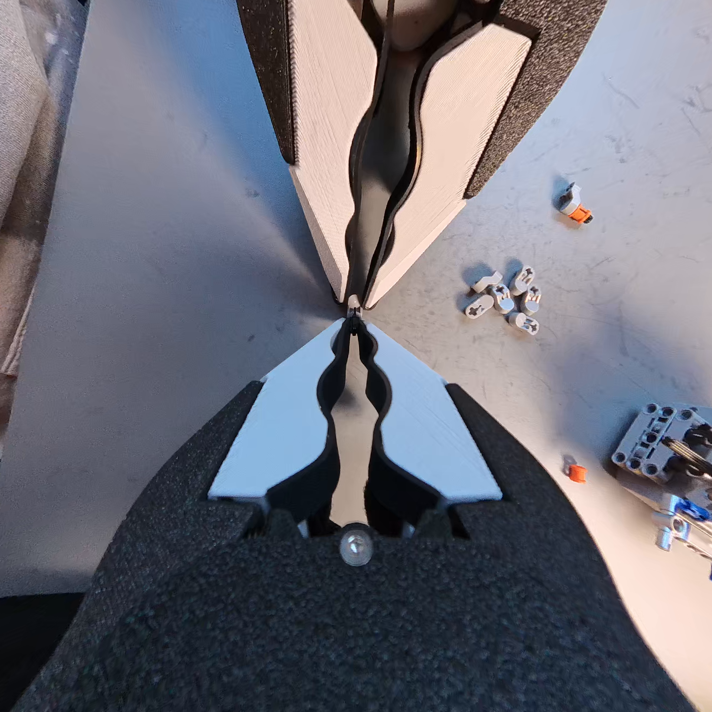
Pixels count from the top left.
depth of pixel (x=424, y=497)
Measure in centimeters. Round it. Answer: 6 centimeters
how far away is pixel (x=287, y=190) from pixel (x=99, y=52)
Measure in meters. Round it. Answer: 0.11 meters
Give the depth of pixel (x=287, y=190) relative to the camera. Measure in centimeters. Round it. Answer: 15 centimeters
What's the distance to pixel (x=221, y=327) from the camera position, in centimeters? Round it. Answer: 15 centimeters
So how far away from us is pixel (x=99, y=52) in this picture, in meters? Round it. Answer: 0.14 meters
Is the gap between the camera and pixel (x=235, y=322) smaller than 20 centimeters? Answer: yes
